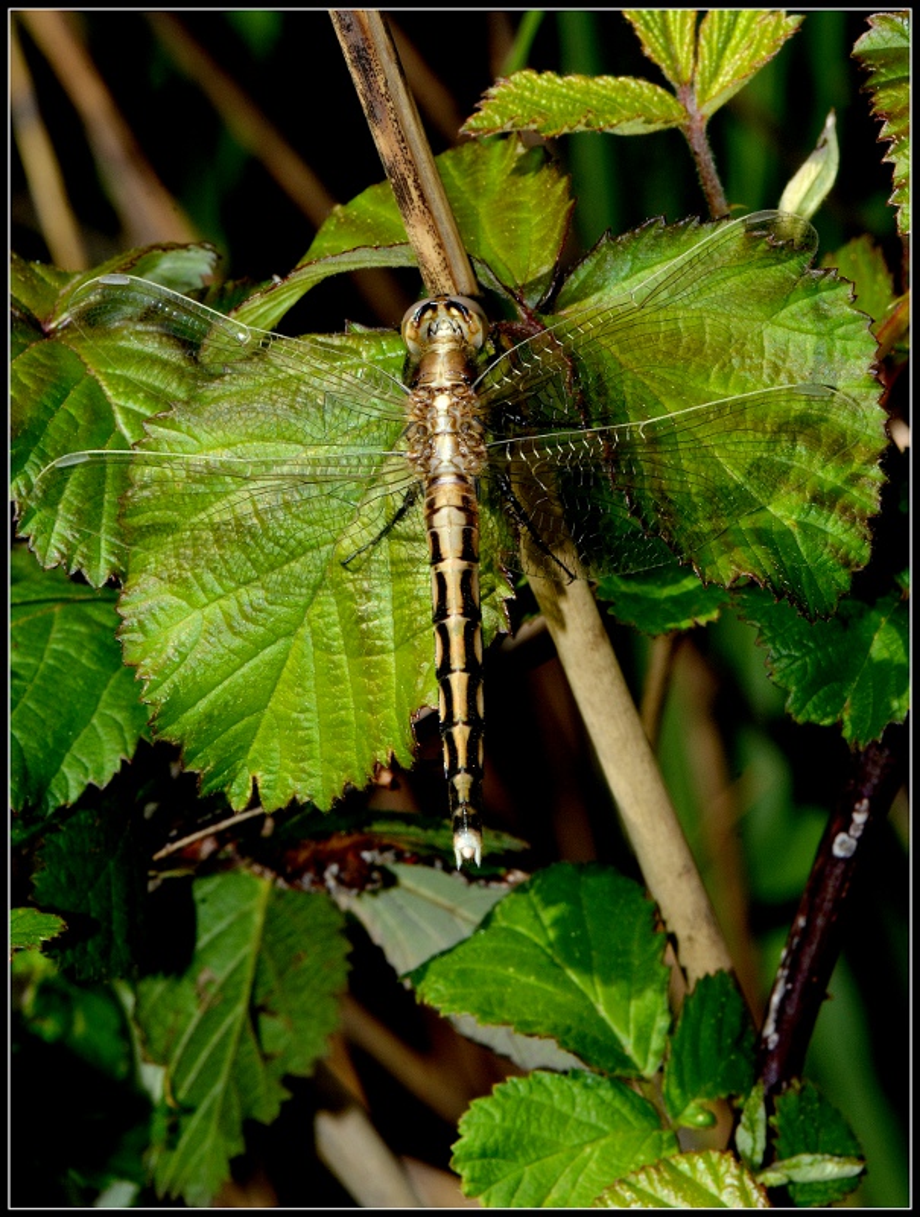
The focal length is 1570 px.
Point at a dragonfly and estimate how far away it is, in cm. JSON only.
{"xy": [456, 457], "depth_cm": 14.5}
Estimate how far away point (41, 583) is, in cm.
15.3
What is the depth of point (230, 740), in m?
0.13
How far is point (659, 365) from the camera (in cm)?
13.5
